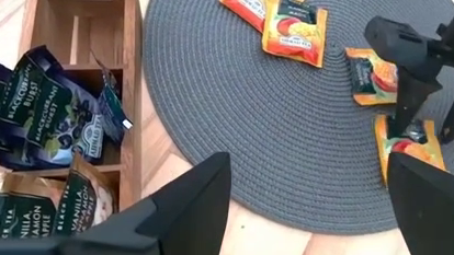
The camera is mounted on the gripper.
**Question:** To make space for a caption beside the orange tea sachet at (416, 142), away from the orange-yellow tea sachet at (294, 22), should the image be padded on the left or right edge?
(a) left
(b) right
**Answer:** b

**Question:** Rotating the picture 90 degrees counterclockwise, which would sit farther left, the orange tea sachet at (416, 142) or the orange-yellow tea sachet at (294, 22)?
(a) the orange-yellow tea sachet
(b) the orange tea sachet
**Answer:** a

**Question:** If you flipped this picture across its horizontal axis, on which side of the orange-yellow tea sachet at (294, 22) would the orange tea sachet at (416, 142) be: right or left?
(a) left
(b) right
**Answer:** b

